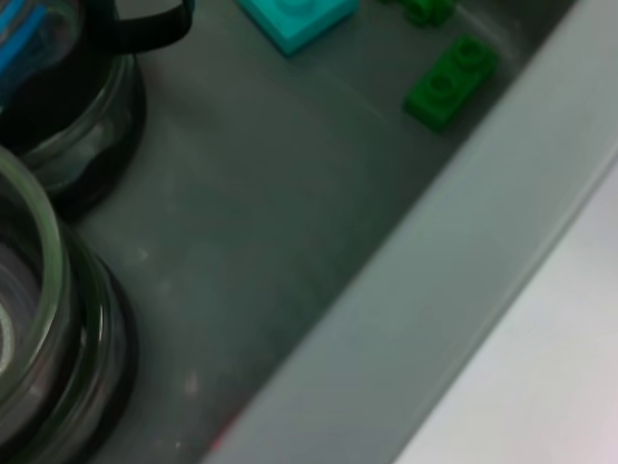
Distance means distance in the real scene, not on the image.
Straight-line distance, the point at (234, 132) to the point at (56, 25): 3in.
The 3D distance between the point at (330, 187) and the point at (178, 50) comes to 3in.
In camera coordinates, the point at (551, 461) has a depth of 8in.
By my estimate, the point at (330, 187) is 9in from the camera.
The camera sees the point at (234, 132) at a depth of 9in.
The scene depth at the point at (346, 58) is 9in.
